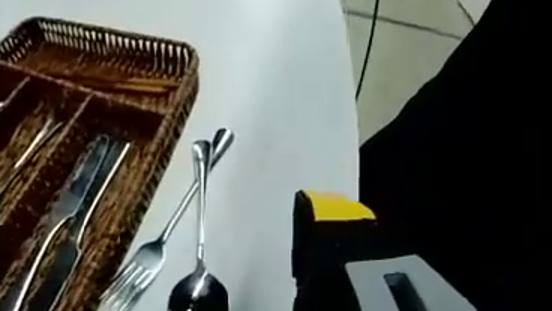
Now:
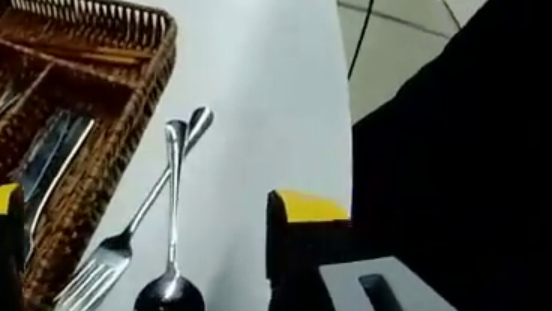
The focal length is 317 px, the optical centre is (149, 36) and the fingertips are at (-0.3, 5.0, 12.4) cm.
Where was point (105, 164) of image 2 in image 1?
[143, 181]
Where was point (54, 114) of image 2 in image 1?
[93, 140]
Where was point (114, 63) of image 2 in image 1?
[144, 92]
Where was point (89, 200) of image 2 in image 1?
[129, 211]
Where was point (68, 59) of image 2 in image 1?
[103, 90]
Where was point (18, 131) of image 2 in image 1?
[64, 156]
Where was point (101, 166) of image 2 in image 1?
[139, 182]
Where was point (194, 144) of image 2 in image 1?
[217, 161]
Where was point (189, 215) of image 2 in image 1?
[215, 222]
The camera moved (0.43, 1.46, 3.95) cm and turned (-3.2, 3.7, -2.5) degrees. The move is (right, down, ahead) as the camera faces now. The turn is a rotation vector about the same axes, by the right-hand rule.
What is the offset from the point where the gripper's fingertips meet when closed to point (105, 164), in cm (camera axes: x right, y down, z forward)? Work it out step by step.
Same point in image 1: (143, 181)
Lens distortion: too large to triangulate
Depth by eye ≈ 19.8 cm
Right of the camera ≈ -2.9 cm
Down from the camera ≈ 8.5 cm
From the fingertips = (right, down, depth) - fingertips = (-2.9, 8.5, 19.8) - (-0.3, 5.0, 12.4) = (-2.6, 3.5, 7.4) cm
Would the fingertips close on that exact spot? no
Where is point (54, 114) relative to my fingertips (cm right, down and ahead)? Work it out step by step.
Same point in image 1: (93, 140)
Lens distortion: too large to triangulate
Depth by eye ≈ 27.0 cm
Right of the camera ≈ -8.5 cm
Down from the camera ≈ 7.0 cm
From the fingertips = (right, down, depth) - fingertips = (-8.5, 7.0, 27.0) - (-0.3, 5.0, 12.4) = (-8.2, 2.0, 14.6) cm
Would the fingertips close on that exact spot? no
